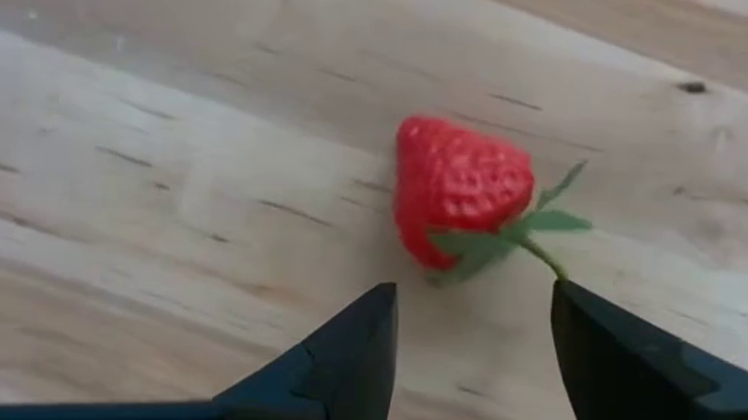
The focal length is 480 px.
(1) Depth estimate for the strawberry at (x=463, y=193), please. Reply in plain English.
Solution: About 10.5 cm.
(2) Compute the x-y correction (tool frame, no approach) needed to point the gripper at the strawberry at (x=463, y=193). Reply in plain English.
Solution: The move is 0.4 cm left and 2.4 cm up.
